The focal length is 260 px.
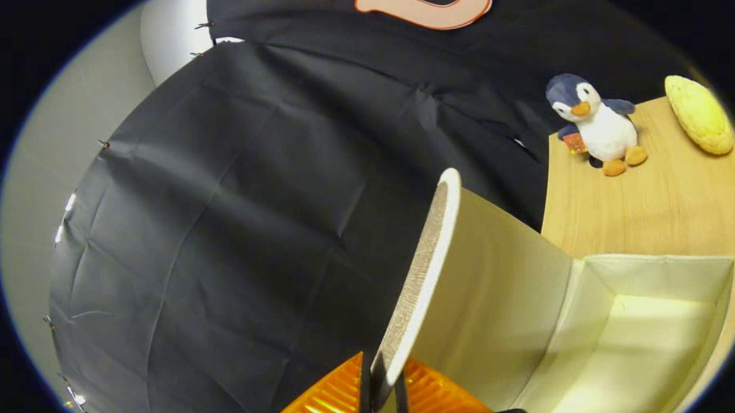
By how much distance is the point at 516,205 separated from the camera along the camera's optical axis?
0.869 meters

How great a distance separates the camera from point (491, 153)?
829 millimetres

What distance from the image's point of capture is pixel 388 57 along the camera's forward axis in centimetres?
72.2

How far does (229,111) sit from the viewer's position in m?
0.754

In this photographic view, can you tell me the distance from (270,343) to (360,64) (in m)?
1.013

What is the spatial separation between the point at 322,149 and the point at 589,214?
27.36 inches

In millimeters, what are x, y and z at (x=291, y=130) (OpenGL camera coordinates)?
(-232, 276, -764)

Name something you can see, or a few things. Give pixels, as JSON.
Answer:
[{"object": "pale wall", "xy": [43, 188]}, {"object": "light wooden table", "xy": [660, 204]}, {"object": "storage box", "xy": [660, 269]}, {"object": "plush penguin", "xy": [596, 124]}]

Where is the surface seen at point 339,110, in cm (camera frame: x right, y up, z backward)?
(-9.1, 36.3, -80.6)

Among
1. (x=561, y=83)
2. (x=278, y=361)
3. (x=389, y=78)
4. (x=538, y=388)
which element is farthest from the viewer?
(x=389, y=78)

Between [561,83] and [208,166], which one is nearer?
[561,83]

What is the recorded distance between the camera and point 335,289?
2.131 feet

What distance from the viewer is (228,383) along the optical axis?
1.631 feet

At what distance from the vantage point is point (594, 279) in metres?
0.193

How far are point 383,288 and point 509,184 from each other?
0.613 metres

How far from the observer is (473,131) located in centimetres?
81.2

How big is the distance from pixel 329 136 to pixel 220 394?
943 millimetres

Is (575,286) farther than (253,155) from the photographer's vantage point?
No
